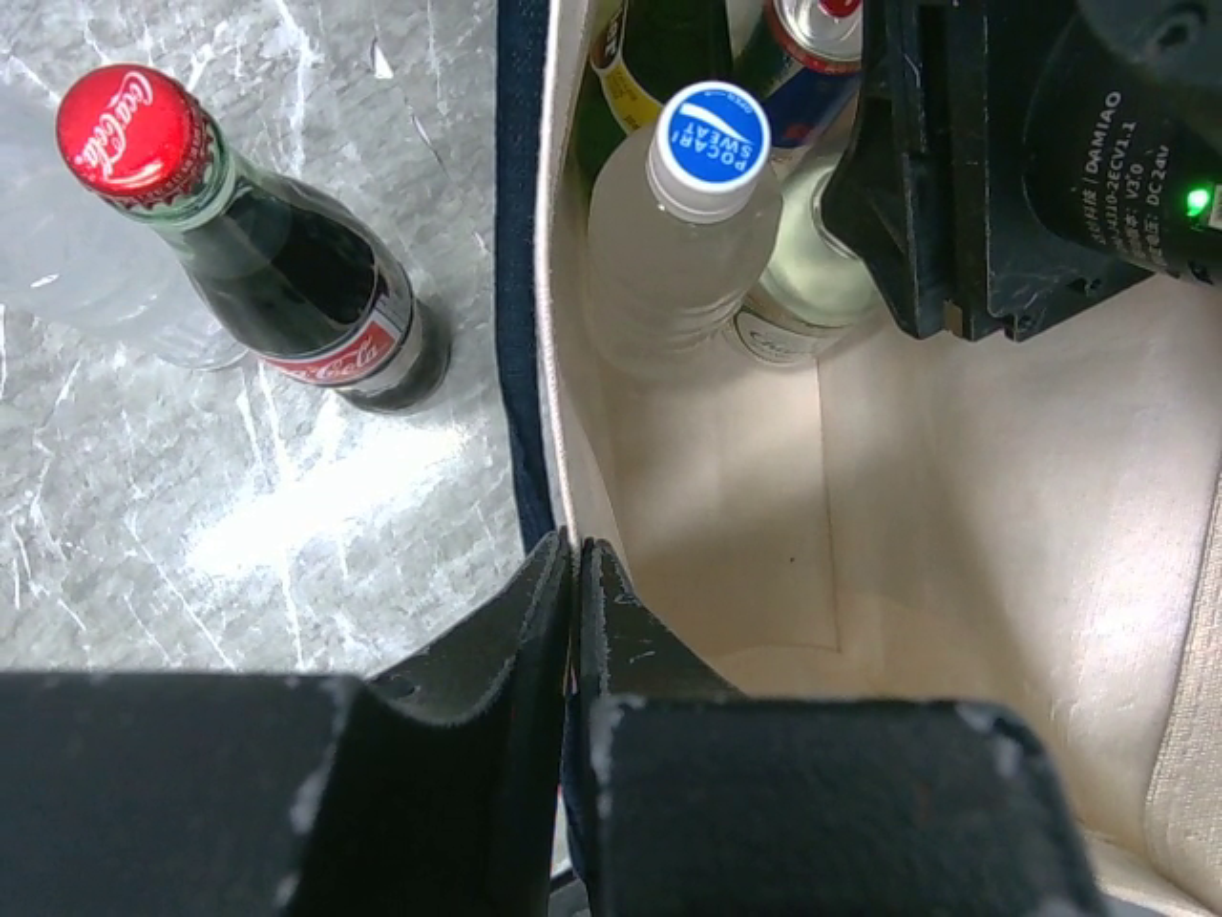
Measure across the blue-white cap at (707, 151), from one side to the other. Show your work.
Actual size ~ 2.9 cm
Opposite edges: (657, 126), (757, 177)
Size in pixels = sqrt((757 - 657)**2 + (177 - 126)**2) = 112 px
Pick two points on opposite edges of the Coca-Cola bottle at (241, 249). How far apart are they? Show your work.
Actual size ~ 4.1 cm
Opposite edges: (200, 291), (305, 185)
Size in pixels = sqrt((305 - 200)**2 + (291 - 185)**2) = 149 px
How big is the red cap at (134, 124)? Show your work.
Actual size ~ 2.7 cm
Opposite edges: (134, 65), (134, 205)
Size in pixels = 205 - 65 = 140 px
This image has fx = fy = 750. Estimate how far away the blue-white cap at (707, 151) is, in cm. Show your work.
Depth = focal length * actual size / size in pixels = 750 * 2.9 / 112 = 19.4 cm
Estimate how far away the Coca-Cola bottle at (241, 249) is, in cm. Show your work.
Depth = focal length * actual size / size in pixels = 750 * 4.1 / 149 = 20.6 cm
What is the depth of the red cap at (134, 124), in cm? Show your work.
Depth = focal length * actual size / size in pixels = 750 * 2.7 / 140 = 14.5 cm
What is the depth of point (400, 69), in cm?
39.4
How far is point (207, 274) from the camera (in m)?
0.191
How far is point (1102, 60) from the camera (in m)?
0.131
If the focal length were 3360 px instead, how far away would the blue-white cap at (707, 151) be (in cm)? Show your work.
Depth = focal length * actual size / size in pixels = 3360 * 2.9 / 112 = 87.0 cm
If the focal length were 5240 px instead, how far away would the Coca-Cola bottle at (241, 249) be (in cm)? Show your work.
Depth = focal length * actual size / size in pixels = 5240 * 4.1 / 149 = 144.2 cm
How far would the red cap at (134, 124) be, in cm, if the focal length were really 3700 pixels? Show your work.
Depth = focal length * actual size / size in pixels = 3700 * 2.7 / 140 = 71.4 cm
